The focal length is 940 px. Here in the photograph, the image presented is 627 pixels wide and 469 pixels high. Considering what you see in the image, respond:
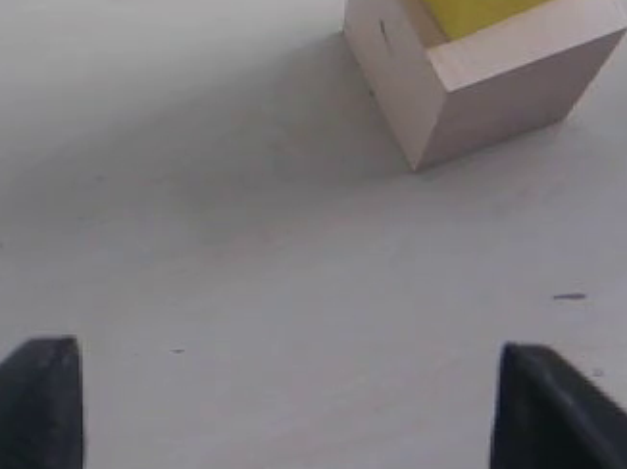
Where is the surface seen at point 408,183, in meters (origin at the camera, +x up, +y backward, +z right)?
(0.022, -0.414, 0.042)

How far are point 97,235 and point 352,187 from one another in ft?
0.365

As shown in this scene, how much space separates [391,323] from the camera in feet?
1.287

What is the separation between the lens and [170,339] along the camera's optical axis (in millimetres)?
384

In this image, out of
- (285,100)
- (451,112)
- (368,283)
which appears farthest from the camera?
(285,100)

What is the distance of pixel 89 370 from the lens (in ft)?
1.240

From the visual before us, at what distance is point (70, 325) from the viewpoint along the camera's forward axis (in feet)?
1.257

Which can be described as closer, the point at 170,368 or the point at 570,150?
the point at 170,368

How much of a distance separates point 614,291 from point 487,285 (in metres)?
0.053

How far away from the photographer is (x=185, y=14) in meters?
0.436

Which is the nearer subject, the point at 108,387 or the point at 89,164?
the point at 108,387

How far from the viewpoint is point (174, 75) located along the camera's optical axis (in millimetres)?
425

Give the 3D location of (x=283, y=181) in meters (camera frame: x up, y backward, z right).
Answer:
(0.023, -0.411, -0.013)

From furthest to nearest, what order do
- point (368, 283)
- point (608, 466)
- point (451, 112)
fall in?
point (368, 283) → point (451, 112) → point (608, 466)

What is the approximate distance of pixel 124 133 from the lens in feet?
1.356

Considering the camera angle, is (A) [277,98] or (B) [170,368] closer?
(B) [170,368]

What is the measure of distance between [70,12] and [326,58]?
0.121 metres

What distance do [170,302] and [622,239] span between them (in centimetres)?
19.4

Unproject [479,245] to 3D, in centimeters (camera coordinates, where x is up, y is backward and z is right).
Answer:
(-0.4, -40.6, 7.1)

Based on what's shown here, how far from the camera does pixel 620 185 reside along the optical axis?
420mm

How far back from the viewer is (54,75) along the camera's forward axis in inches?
16.57

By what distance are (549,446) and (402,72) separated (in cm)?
29.3

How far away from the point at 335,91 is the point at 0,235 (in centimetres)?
15.9
